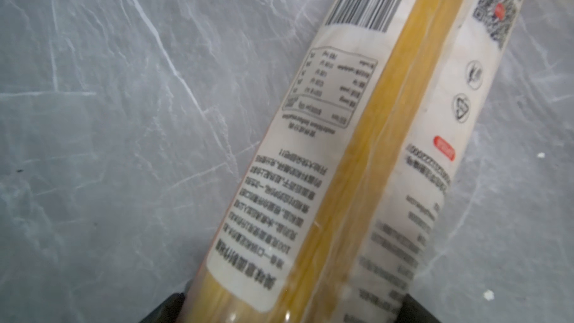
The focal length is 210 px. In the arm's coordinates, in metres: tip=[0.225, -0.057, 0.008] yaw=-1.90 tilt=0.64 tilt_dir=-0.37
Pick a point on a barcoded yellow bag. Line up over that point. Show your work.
Barcoded yellow bag: at (298, 289)
Where the gripper would land: (289, 307)
Offset right in the image ~ 0.001 m
Offset up in the image ~ 0.015 m
Image right, in the arm's axes = (cos(yaw), sin(yaw)) = (cos(-1.90), sin(-1.90)) = (-0.323, -0.946)
Image up, in the arm's axes = (-sin(yaw), cos(yaw)) = (0.946, -0.323)
Move = offset right * image right + offset up * image up = 0.001 * (-0.323, -0.946) + 0.015 * (0.946, -0.323) = (0.014, -0.006) m
Target = tip + move = (0.225, -0.057) + (0.014, -0.006) = (0.239, -0.063) m
Length of the move = sqrt(0.014**2 + (-0.006)**2) = 0.015 m
Lined up before the move (within 0.02 m)? 0.015 < 0.02, so yes
